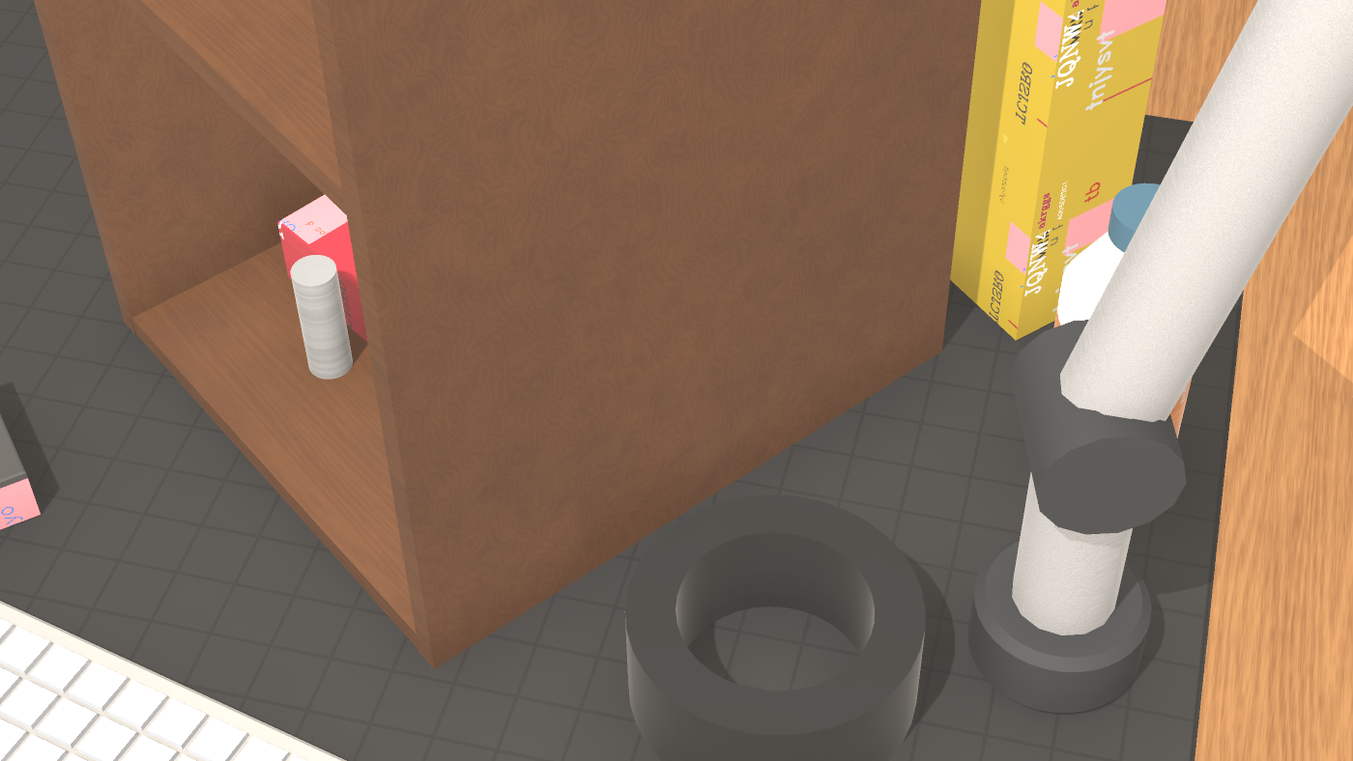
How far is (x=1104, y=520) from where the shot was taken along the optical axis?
760 mm

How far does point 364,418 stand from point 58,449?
0.14 m

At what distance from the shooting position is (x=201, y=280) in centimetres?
99.9

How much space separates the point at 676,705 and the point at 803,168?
210 mm

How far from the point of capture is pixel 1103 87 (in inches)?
35.21

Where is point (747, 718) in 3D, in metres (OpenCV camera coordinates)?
(0.026, 0.124, 0.783)

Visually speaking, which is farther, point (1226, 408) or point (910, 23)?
point (1226, 408)

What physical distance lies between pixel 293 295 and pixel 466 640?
21.6 centimetres

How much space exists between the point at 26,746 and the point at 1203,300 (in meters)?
0.47

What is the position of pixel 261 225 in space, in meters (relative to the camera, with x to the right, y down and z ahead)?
(-0.194, -0.073, 1.003)

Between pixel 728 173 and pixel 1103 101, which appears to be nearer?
pixel 728 173

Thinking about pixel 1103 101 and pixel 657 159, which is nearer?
pixel 657 159

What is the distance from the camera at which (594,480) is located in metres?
0.85

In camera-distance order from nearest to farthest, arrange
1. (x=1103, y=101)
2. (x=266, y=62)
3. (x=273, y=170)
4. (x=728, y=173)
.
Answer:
(x=266, y=62)
(x=728, y=173)
(x=1103, y=101)
(x=273, y=170)

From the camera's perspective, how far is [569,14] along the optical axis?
689 millimetres

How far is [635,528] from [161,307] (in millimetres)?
258

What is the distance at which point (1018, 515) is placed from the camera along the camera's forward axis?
0.91 meters

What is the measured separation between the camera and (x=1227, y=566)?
5.784ft

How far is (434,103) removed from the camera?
67.3 centimetres

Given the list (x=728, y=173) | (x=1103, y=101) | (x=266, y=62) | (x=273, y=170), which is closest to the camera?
(x=266, y=62)

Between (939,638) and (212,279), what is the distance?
1.253 ft

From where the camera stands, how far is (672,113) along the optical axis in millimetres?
752

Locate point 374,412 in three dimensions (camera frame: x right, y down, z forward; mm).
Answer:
(-133, 14, 941)
